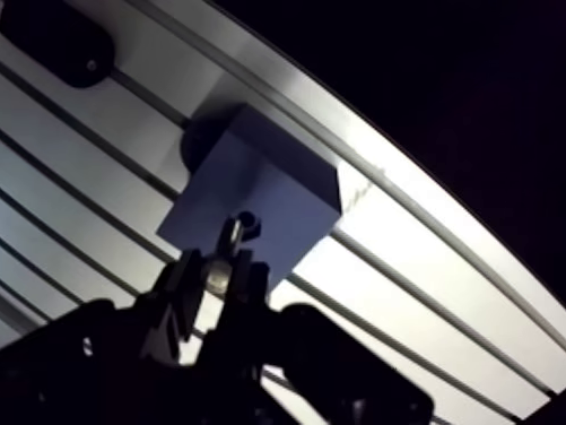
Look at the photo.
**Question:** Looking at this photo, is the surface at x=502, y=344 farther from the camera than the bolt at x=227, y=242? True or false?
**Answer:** true

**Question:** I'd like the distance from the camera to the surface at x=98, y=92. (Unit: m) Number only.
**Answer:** 0.275

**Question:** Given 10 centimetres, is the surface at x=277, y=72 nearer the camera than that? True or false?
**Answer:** false

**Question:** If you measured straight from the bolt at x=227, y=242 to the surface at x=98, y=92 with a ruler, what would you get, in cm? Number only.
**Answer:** 16.6

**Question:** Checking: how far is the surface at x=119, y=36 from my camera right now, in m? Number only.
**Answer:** 0.257

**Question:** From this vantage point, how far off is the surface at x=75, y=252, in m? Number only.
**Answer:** 0.337

